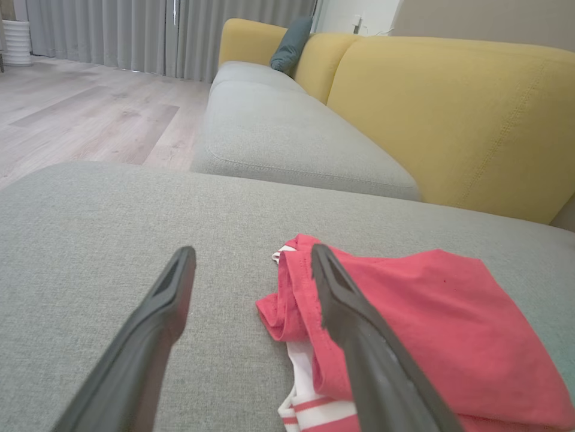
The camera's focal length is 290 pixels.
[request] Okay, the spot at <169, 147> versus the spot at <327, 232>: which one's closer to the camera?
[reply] the spot at <327, 232>
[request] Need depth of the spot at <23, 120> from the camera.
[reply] 140 centimeters
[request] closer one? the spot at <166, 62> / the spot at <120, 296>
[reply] the spot at <120, 296>
